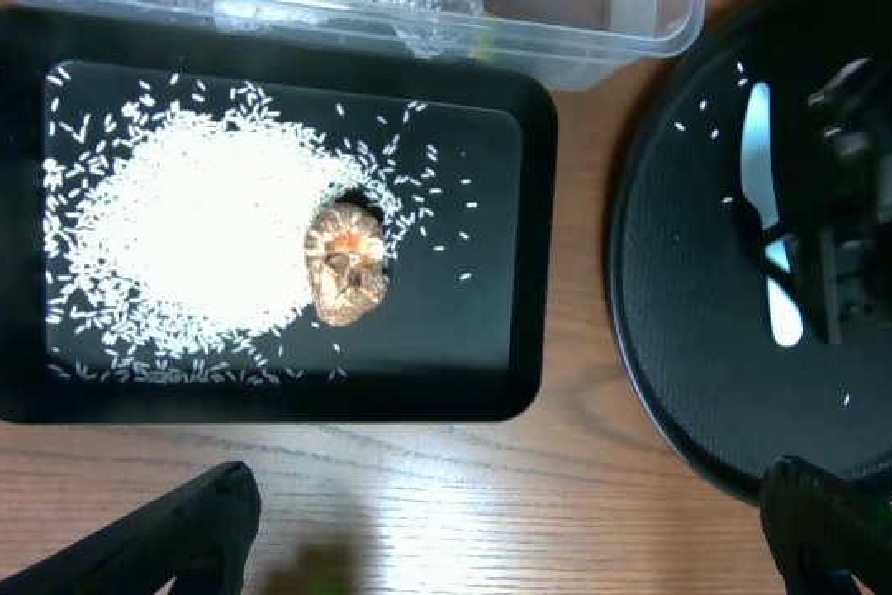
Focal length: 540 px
Relative to the gripper, how far over to the left or right is the shallow black rectangular tray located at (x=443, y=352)? In centimetres, please.
Left by 4.1 cm
How far forward is the shallow black rectangular tray, measured from the fingertips along where the gripper points? In centimetres, please.
20.5 cm
